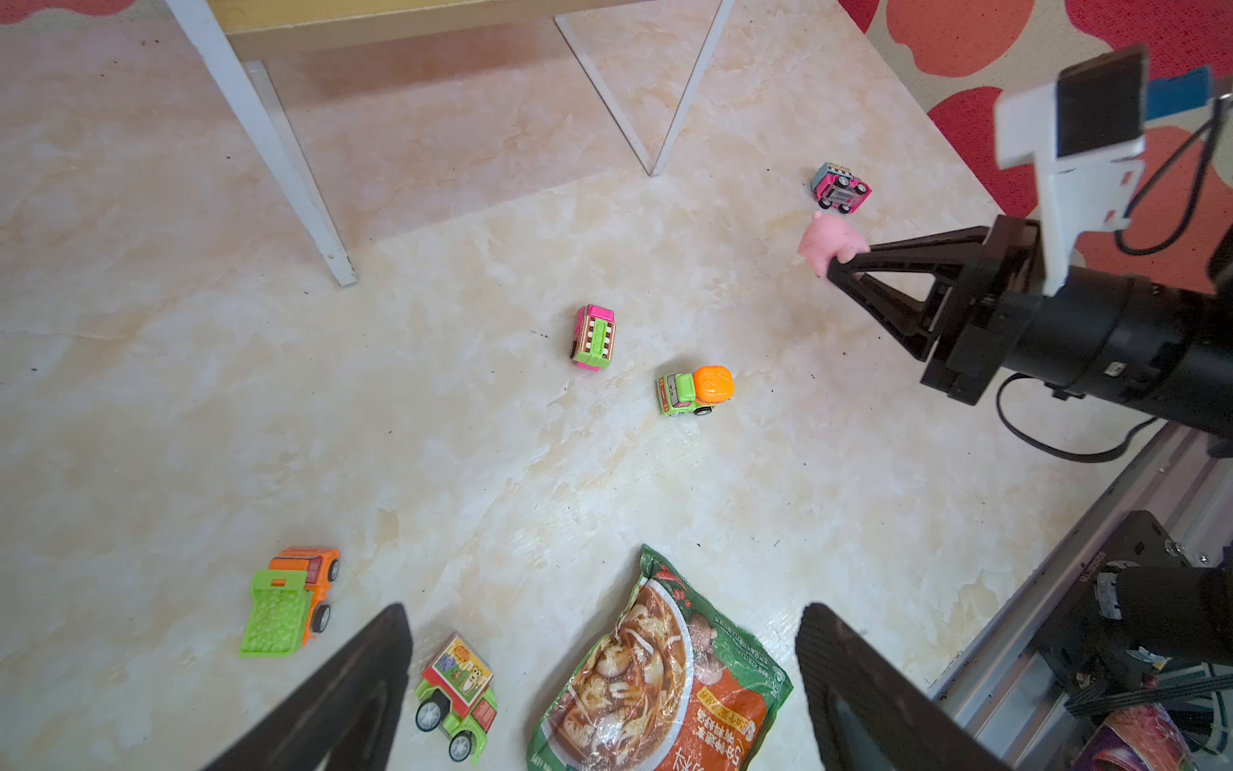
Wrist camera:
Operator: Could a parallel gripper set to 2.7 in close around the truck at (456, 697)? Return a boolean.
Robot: True
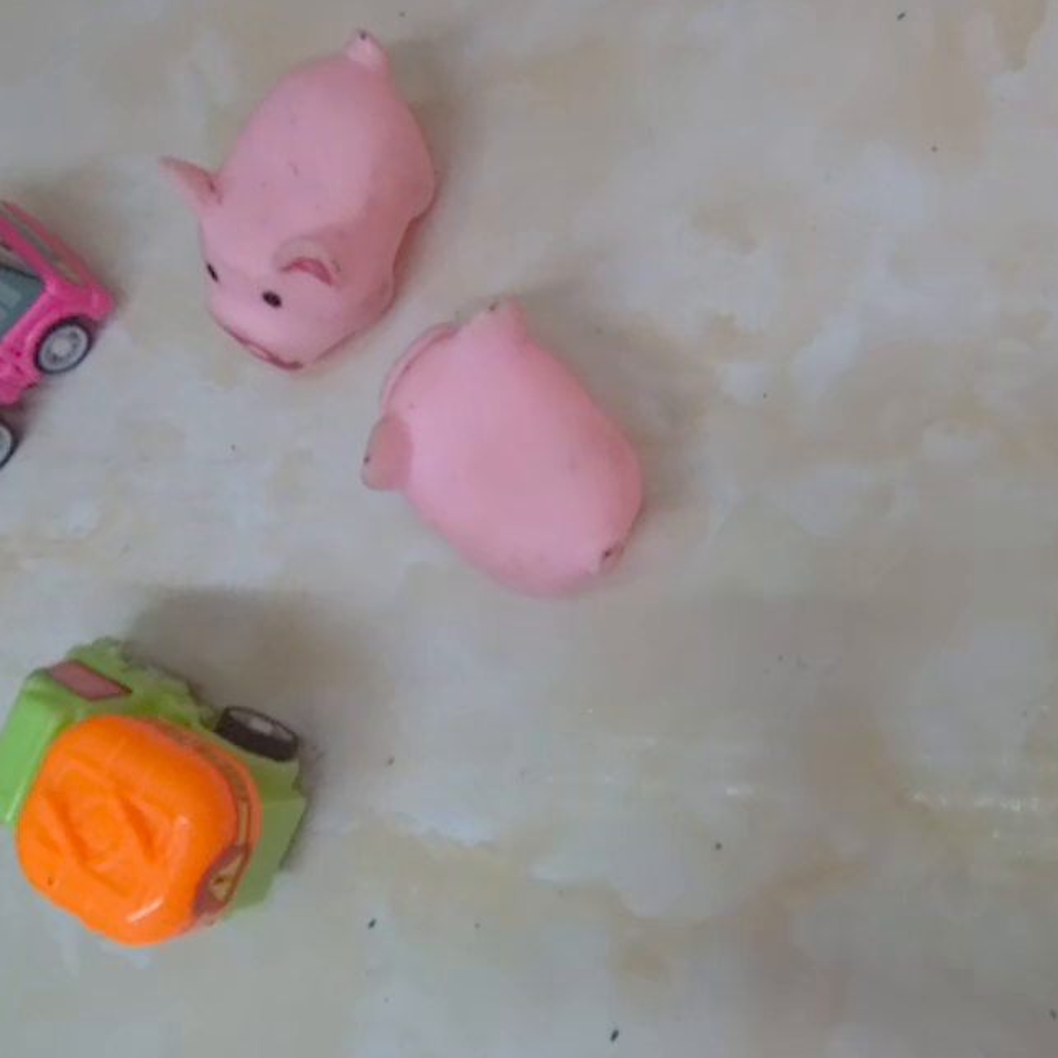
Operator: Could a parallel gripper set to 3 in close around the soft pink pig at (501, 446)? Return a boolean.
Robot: True
